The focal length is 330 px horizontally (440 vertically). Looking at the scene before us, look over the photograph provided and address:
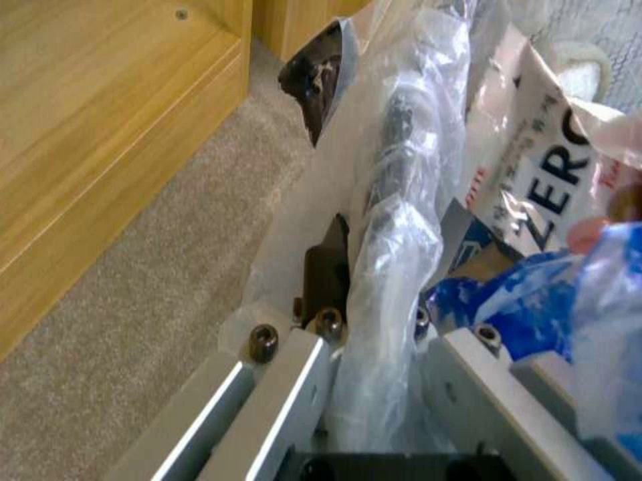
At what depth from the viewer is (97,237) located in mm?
352

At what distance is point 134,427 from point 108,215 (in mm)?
170

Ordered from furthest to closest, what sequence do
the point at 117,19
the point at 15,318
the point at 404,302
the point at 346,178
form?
1. the point at 117,19
2. the point at 15,318
3. the point at 346,178
4. the point at 404,302

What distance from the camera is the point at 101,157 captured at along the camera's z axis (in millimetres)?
319

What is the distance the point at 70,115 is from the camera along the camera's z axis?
1.063ft

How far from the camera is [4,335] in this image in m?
0.307

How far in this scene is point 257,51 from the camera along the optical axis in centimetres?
52.7

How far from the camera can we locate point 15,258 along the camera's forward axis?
279 millimetres

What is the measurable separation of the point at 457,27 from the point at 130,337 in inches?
14.76

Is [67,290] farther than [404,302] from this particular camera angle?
Yes

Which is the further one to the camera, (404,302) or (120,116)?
(120,116)

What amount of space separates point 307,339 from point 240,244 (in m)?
0.348

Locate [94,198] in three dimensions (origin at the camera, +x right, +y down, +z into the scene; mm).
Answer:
(-224, -35, 319)

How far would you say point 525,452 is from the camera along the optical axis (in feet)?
0.212

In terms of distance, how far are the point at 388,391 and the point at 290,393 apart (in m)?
0.032

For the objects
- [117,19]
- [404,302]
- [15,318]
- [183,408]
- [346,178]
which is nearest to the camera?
[183,408]

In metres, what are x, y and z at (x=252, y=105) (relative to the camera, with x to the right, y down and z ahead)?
(-0.103, -0.158, 0.491)

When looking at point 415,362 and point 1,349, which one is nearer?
point 415,362

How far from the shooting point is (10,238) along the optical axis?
279mm

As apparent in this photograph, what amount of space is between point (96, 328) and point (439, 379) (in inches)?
14.92

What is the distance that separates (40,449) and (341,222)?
0.360m

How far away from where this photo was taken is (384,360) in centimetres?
9.3

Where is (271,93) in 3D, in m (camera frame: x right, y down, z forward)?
(-0.076, -0.177, 0.509)
